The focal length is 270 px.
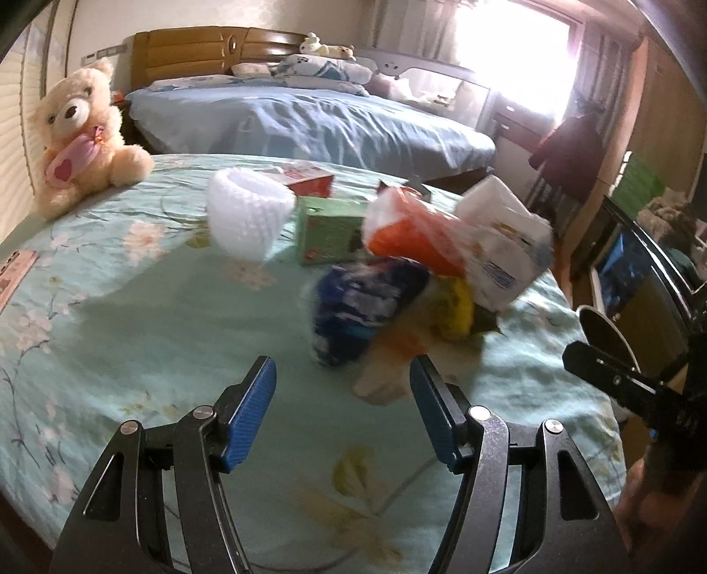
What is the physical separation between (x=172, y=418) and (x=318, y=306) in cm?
10.4

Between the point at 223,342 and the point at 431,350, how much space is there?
0.14m

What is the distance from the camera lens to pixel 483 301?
152mm

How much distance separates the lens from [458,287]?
16.3 cm

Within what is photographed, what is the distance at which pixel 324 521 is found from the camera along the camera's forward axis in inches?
3.81

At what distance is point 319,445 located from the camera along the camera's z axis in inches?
4.97

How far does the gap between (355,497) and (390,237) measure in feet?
0.50

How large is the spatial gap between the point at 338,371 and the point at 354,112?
64.6 cm

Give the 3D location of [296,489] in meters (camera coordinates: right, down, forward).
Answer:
(-0.021, 0.098, 0.107)

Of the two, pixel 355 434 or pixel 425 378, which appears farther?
pixel 355 434

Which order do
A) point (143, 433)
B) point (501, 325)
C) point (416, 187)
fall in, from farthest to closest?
point (416, 187) > point (501, 325) > point (143, 433)

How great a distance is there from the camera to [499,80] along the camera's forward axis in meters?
1.28

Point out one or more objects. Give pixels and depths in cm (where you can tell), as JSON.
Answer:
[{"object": "red box", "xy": [309, 179], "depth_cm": 27.9}, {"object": "orange-and-white bag", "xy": [411, 239], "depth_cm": 17.1}, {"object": "dark blue wrapper", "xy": [358, 305], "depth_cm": 14.4}, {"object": "green box", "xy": [332, 230], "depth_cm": 20.9}, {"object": "cream teddy bear", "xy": [84, 137]}, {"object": "teal flowered bedspread", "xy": [133, 318], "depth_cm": 15.2}]

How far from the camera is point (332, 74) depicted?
4.499 ft

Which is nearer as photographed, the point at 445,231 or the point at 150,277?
the point at 445,231

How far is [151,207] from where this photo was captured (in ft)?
0.82

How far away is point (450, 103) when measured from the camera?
155.9 cm

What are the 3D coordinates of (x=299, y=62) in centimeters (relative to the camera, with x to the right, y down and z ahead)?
(-25.9, -144.7, 126.6)
